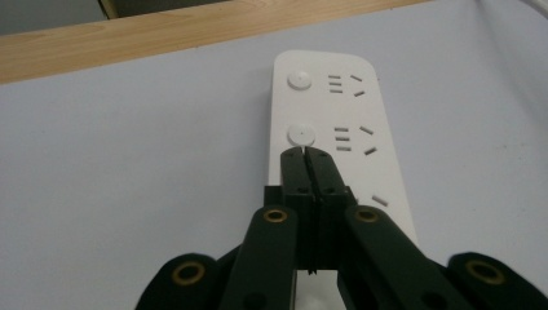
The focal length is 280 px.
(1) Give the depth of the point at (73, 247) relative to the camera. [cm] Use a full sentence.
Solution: The depth of the point at (73, 247) is 14.1 centimetres.
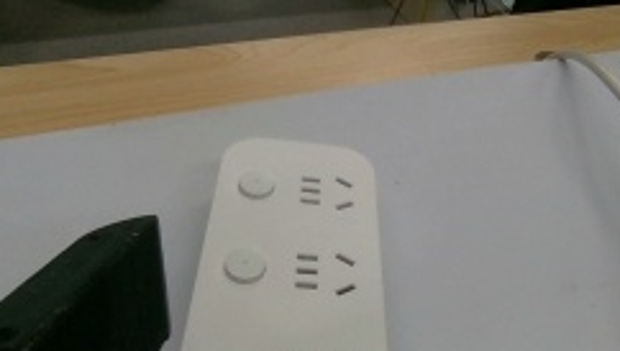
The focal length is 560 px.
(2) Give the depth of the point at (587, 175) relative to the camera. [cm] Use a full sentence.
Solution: The depth of the point at (587, 175) is 31.2 centimetres.
